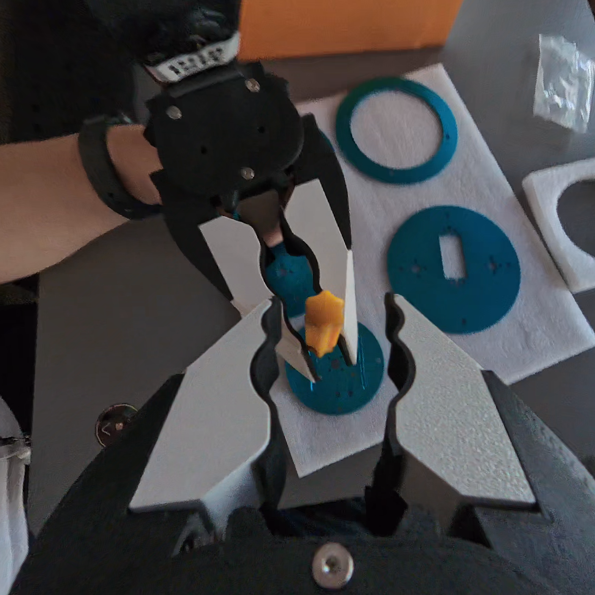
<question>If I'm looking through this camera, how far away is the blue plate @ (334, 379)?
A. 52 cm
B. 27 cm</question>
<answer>B.</answer>
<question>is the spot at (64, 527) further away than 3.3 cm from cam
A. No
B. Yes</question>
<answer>B.</answer>
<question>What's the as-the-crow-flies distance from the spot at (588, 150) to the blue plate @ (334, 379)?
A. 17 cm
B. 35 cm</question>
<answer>B.</answer>
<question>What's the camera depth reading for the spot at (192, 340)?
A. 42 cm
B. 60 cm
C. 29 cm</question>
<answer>C.</answer>
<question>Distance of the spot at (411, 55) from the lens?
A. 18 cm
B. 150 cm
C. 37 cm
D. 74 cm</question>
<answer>C.</answer>
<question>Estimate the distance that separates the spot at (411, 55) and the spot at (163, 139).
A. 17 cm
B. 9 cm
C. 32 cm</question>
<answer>C.</answer>
